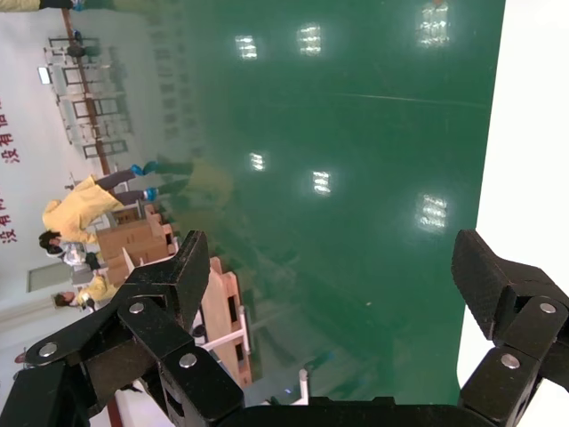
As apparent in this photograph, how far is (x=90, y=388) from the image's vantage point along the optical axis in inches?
3.91

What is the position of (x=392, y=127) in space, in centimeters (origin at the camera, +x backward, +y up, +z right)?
(-40.6, 9.1, 11.5)

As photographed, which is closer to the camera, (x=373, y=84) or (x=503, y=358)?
(x=503, y=358)

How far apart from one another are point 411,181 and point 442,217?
5.1cm

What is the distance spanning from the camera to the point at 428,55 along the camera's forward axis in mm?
343

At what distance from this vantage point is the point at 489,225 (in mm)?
329

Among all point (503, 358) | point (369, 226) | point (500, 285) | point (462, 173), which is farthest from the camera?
point (369, 226)

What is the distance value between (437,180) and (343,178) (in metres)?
0.152

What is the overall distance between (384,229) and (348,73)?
188mm

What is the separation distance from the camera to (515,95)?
281 mm

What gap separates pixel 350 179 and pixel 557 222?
0.824ft

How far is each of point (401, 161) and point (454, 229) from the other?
0.300 feet

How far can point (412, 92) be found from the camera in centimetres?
37.1

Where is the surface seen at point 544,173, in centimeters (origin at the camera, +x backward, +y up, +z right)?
(-27.8, 3.1, 19.6)

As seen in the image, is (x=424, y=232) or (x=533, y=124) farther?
(x=424, y=232)

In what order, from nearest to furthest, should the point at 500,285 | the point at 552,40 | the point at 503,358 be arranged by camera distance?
the point at 503,358 → the point at 500,285 → the point at 552,40

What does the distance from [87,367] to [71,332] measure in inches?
0.43

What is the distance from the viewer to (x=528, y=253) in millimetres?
305

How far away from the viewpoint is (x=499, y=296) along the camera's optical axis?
4.51 inches

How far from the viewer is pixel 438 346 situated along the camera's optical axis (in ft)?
1.419

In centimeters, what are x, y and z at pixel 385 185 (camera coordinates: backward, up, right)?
(-43.8, 3.2, 11.6)

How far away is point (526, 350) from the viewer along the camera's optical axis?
0.083 metres

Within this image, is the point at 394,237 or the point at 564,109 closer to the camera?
the point at 564,109
